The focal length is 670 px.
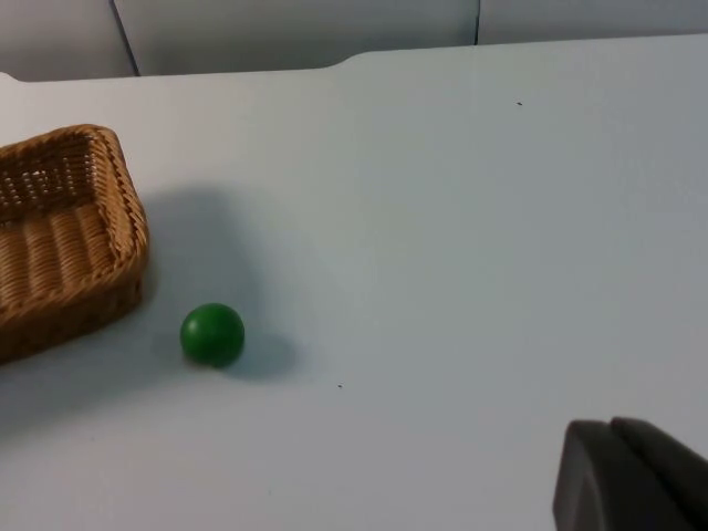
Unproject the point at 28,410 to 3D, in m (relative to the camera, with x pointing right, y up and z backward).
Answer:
(-0.225, -0.088, -0.472)

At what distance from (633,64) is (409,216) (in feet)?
1.047

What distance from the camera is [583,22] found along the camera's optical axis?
0.777m

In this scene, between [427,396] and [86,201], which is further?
[86,201]

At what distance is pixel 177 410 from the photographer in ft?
1.515

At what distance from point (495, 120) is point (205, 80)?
0.320 meters

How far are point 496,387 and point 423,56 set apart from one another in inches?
17.04

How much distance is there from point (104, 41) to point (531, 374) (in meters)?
0.644

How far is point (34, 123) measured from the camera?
0.714 metres

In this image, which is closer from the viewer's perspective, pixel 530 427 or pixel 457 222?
pixel 530 427

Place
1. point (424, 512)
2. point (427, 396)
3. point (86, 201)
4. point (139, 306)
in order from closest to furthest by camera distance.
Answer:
point (424, 512), point (427, 396), point (139, 306), point (86, 201)

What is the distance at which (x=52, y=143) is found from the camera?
574 mm

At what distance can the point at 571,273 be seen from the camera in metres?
0.516

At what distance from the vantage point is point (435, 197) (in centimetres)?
58.8

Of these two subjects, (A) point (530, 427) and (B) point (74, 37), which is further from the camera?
(B) point (74, 37)

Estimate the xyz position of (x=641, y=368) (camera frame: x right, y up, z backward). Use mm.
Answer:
(193, -56, -455)

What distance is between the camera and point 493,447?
16.71 inches

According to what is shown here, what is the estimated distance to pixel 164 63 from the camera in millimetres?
825

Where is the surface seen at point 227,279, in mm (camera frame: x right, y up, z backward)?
(-101, 4, -541)

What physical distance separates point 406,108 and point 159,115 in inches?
10.10

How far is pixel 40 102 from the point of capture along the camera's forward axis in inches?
29.19

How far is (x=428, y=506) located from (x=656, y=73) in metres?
0.518

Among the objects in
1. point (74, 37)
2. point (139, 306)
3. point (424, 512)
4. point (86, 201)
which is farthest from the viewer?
point (74, 37)
